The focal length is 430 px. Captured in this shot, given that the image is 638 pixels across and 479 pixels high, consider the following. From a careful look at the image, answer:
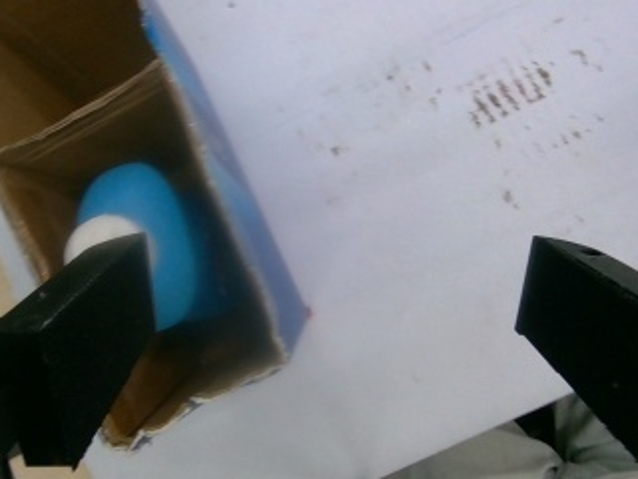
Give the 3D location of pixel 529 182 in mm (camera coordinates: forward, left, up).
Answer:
(360, -170, 46)

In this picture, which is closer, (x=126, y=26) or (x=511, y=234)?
(x=126, y=26)

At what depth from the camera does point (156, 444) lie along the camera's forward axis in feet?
1.165

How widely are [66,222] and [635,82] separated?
0.432 m

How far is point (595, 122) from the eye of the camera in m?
0.361

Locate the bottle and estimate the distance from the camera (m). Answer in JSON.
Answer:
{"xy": [160, 234], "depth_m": 0.195}

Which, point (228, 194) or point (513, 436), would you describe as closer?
point (228, 194)

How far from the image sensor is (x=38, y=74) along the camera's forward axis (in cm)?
28.6

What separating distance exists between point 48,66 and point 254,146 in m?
0.160

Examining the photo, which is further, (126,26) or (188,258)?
(126,26)

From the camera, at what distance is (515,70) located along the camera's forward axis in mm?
363

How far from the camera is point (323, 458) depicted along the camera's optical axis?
1.163 ft

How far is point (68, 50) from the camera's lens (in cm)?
29.7

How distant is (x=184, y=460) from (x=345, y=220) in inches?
9.51

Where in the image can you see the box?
[244, 226]

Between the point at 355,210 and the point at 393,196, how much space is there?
0.033 m

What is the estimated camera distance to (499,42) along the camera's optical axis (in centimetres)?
36.4

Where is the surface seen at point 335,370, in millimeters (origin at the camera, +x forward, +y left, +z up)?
(356, -13, -107)

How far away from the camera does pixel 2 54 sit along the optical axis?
251 millimetres
